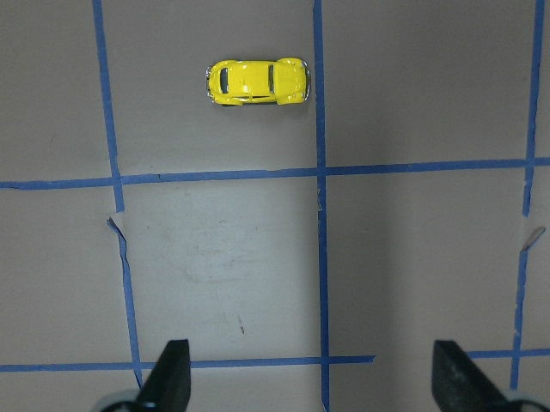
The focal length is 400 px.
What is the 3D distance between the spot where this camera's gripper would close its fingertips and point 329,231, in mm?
323

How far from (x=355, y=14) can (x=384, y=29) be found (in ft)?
0.120

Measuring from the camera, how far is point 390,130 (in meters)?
0.457

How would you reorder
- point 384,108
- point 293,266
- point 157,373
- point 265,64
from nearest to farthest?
point 157,373
point 265,64
point 384,108
point 293,266

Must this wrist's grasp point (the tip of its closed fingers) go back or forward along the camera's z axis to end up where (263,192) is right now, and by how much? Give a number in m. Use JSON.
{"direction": "forward", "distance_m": 0.311}

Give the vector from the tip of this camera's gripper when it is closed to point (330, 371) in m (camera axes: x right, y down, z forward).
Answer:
(0.055, 0.151, 0.347)

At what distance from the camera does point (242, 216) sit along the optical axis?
0.477 metres

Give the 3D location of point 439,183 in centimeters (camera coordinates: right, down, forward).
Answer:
(19.0, -2.9, 46.6)

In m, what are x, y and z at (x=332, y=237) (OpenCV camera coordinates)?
(0.066, 0.036, 0.479)

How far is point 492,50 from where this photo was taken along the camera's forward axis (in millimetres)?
441

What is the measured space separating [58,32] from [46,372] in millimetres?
419

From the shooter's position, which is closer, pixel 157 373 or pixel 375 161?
pixel 157 373

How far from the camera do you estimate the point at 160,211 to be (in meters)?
0.477

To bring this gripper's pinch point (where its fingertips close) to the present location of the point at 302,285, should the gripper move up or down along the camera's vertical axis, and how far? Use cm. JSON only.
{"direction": "down", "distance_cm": 3.8}

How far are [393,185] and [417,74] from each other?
0.128 m

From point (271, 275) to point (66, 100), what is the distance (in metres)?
0.314

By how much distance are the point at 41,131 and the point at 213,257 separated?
0.813ft

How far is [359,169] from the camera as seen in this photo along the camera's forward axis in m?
0.465

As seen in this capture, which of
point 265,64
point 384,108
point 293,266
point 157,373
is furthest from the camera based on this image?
point 293,266

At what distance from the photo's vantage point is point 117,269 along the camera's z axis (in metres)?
0.490

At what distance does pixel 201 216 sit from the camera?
477 mm

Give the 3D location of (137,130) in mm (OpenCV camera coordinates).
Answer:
(-162, -90, 462)

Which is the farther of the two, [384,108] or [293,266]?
[293,266]

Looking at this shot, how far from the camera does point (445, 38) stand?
440 millimetres

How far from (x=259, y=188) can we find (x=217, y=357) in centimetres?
22.4

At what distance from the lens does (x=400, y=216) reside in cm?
47.4

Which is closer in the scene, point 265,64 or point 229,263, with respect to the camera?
point 265,64
